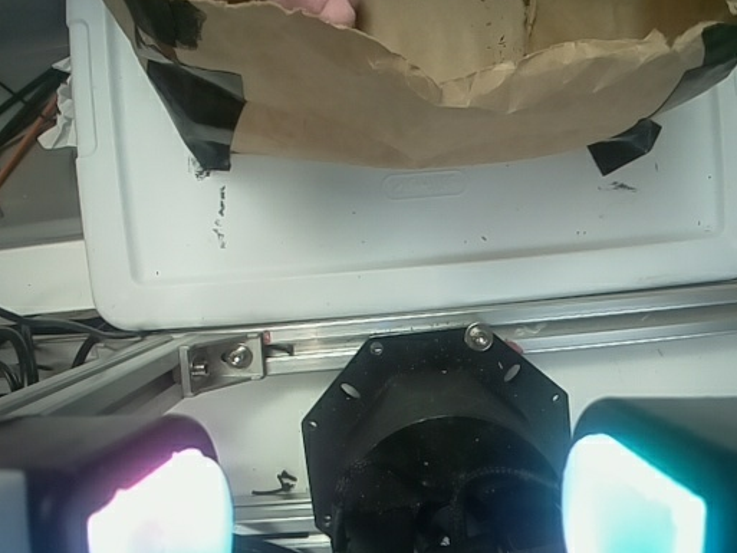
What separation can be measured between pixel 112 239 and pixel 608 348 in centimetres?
30.4

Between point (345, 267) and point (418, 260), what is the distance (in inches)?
1.70

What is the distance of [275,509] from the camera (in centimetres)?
27.4

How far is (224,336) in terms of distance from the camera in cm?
27.4

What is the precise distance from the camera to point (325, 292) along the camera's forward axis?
0.279m

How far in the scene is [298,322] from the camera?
0.918 feet

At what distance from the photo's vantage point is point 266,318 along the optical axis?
28.0cm

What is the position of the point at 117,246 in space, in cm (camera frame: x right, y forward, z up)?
(-15.2, 28.5, 1.8)

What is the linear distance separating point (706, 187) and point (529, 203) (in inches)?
4.35

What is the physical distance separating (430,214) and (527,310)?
8.0cm

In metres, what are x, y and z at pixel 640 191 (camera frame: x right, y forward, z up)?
(0.163, 0.275, 0.051)

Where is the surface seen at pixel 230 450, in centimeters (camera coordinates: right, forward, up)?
(-8.2, 27.9, -10.3)

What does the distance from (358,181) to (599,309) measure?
0.530ft

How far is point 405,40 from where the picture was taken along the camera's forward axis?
0.888 feet

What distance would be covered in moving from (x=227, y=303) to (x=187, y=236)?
1.89 inches

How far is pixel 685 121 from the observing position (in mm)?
277

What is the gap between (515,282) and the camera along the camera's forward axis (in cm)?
27.4

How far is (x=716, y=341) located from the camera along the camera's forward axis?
269 mm
